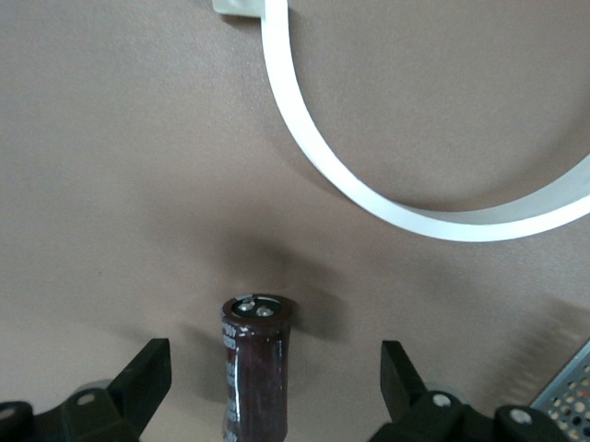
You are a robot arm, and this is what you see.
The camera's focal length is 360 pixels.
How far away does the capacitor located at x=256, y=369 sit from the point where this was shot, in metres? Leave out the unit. 0.143
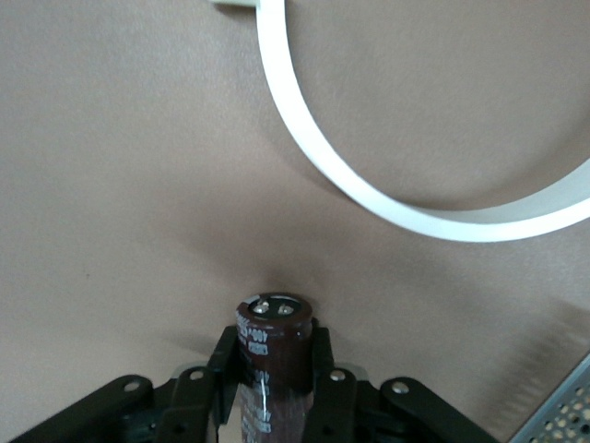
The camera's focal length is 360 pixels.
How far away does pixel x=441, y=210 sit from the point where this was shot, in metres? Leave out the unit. 0.148
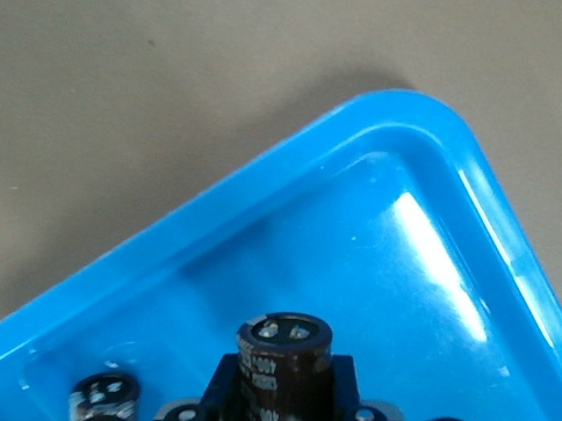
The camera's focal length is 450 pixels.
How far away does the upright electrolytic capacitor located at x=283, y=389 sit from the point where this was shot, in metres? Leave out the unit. 0.128
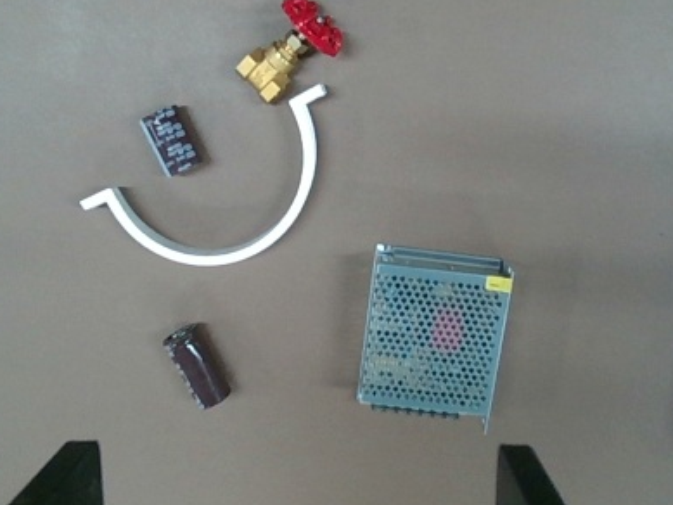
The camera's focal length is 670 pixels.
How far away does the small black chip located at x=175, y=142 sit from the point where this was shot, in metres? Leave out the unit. 0.481
